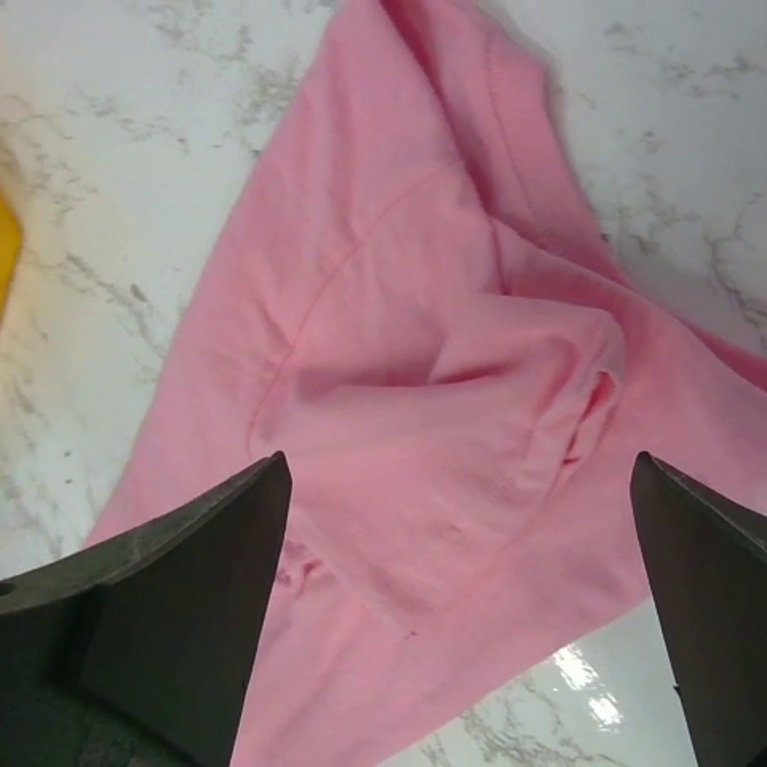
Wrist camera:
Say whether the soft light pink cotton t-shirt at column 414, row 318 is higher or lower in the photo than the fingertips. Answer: higher
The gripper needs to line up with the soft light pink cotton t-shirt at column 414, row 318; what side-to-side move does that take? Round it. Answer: left by 2 cm
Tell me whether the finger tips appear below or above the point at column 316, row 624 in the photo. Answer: above
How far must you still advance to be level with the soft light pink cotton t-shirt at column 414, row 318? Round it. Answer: about 10 cm
